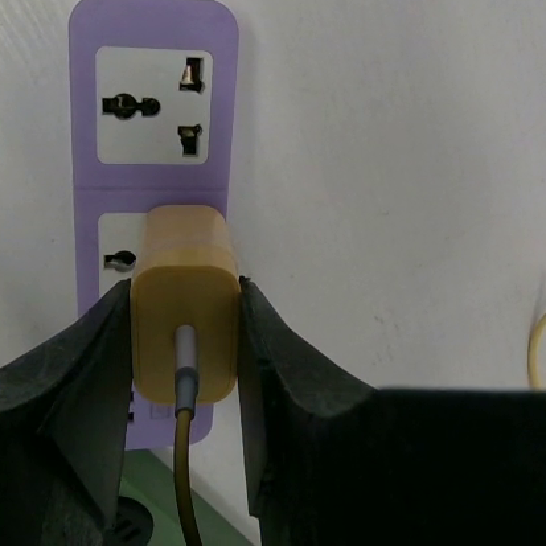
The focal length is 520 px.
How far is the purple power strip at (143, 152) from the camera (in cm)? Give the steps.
Actual size ≈ 4.7 cm
Edge pixels: (73, 154), (230, 150)
Apparent size = √((230 - 73)² + (154 - 150)²) = 157 px
Distance from the camera = focal length × actual size / apparent size = 520 × 4.7 / 157 = 15.6 cm
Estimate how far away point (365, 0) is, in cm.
18.0
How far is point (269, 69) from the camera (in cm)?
18.3
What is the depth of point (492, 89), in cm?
19.9
